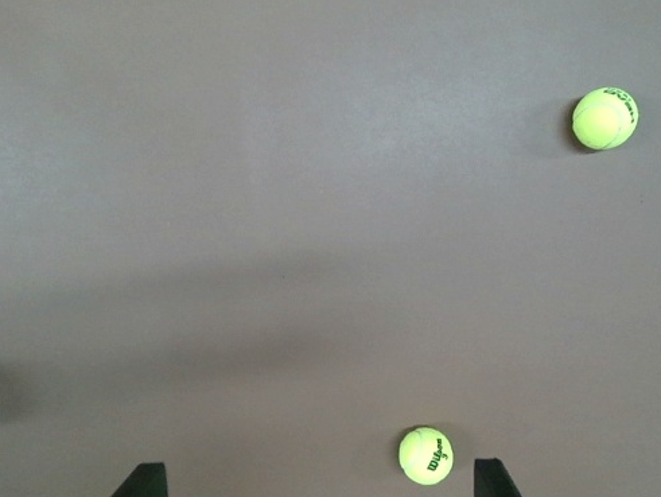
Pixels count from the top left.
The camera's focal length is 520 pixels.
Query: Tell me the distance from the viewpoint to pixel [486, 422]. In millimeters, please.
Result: approx. 670 millimeters
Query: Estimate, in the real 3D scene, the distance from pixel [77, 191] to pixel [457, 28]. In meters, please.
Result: approx. 0.491 meters
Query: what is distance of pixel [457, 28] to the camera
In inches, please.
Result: approx. 23.8 inches
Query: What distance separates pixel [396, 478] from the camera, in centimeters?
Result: approx. 68.6 centimeters
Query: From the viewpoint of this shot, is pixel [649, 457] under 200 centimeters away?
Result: yes
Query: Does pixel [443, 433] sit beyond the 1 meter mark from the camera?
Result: no
